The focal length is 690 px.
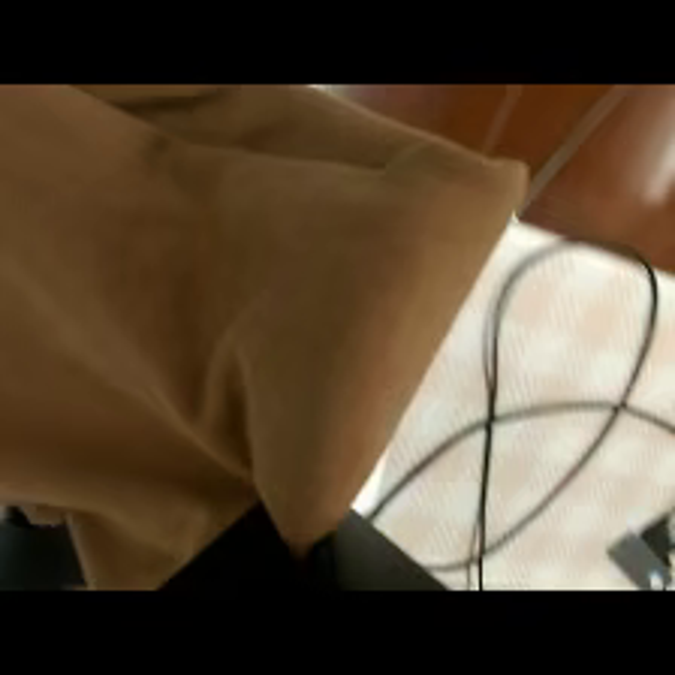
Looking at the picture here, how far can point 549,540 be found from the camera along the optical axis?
628 mm

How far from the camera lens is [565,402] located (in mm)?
563

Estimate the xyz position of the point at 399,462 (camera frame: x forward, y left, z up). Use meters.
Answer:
(0.530, -0.082, -0.067)

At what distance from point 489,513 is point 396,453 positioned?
0.402 ft

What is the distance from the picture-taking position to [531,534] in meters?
0.617

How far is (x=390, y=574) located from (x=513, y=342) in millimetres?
416

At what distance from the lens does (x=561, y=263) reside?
1.661 ft

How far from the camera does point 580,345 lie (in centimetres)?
54.3

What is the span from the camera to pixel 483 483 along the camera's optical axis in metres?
0.570

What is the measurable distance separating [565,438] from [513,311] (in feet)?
0.458

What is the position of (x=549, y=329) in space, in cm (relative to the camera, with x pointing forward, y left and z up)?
(52.7, -19.6, 3.5)

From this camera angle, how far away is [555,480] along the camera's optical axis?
0.599 meters

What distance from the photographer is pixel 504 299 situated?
502 millimetres

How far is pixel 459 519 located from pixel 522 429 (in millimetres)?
92

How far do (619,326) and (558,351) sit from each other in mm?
55

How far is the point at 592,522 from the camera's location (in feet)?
2.093

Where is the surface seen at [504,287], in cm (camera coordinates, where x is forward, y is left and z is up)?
(49.8, -15.3, 6.4)

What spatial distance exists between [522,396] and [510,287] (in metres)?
0.095
